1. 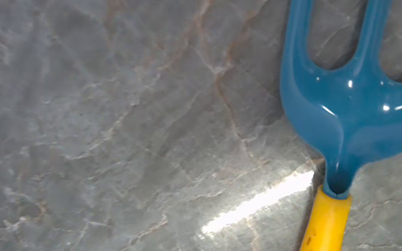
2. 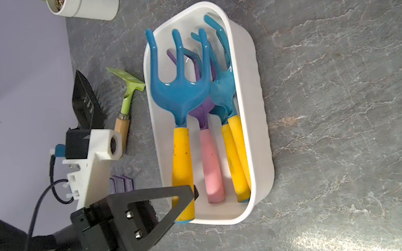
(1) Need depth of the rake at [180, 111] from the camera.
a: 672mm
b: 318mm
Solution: b
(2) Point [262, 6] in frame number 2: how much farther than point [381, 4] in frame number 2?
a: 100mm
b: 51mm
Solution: a
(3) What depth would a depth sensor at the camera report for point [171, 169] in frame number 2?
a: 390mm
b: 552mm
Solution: a
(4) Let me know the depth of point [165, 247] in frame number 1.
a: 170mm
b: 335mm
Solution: a
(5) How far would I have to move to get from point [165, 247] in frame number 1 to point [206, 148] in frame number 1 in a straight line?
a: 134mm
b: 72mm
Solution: b
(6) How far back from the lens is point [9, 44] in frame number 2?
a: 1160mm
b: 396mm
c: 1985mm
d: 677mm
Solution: d
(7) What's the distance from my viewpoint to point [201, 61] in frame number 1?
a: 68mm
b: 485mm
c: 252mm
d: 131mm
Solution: d
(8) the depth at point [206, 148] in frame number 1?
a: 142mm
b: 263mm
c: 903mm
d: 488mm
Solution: a
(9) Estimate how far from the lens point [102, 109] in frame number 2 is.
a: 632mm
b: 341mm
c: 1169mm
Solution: a
